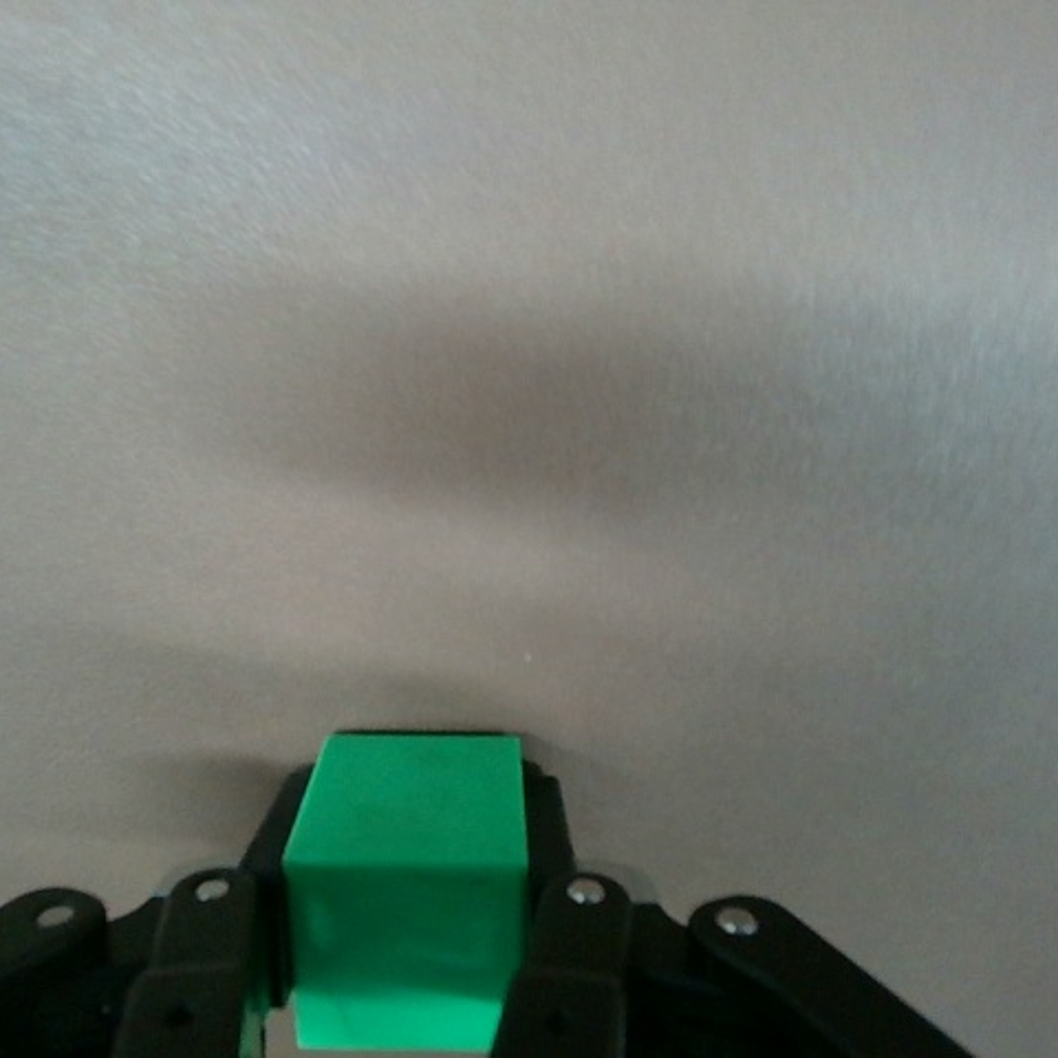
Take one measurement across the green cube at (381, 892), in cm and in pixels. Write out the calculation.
Real span ≈ 3.4 cm
Edge pixels: (285, 892), (527, 892)
Apparent span = 527 - 285 = 242 px
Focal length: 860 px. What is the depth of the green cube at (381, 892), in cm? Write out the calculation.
Distance = focal length × real span / apparent span = 860 × 3.4 / 242 = 12.1 cm
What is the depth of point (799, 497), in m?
0.14
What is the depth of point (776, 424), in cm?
13.2
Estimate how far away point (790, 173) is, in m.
0.12
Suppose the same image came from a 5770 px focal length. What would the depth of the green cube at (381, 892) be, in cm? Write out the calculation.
Distance = focal length × real span / apparent span = 5770 × 3.4 / 242 = 81.1 cm
